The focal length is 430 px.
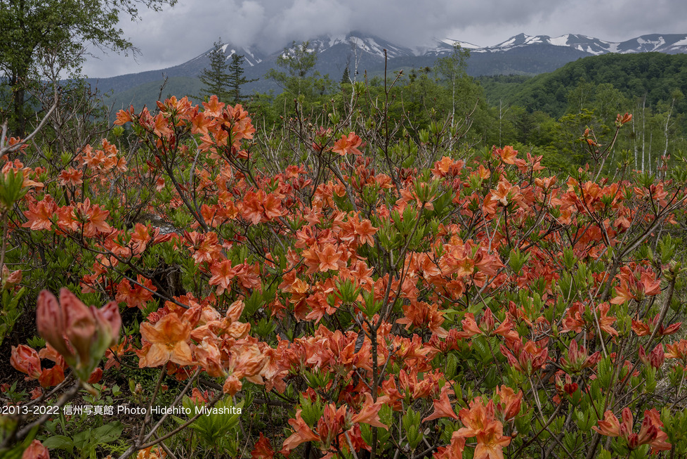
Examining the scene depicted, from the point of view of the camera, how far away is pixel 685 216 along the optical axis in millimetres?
5974

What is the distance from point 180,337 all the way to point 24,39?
2111cm

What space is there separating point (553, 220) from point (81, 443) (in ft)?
9.29

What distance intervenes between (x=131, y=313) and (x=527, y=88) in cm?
7909

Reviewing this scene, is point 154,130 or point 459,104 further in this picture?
point 459,104

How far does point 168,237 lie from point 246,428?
1.22 m

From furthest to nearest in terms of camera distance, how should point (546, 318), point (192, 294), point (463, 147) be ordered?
point (463, 147)
point (192, 294)
point (546, 318)

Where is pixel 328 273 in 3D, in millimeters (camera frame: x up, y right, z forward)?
(-211, -66, 2084)

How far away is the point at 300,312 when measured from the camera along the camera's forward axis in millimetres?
1935

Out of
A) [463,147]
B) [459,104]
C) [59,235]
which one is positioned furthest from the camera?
[459,104]

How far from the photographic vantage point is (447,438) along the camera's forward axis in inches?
56.4

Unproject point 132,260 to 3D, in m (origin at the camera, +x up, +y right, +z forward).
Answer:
(-0.18, -1.20, 2.56)

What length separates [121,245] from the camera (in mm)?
2357

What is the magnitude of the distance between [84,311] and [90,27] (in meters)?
21.8

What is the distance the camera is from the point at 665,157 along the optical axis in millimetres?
4961

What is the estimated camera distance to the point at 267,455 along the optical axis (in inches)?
66.9

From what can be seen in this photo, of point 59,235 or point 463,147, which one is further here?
point 463,147

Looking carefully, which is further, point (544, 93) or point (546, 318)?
point (544, 93)

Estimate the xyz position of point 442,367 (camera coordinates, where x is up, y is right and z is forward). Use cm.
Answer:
(-59, 43, 185)

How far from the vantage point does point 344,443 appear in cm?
134

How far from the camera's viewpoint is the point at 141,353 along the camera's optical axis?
1.32 m

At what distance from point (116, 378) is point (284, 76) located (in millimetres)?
37235

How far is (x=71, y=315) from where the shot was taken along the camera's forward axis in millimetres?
551
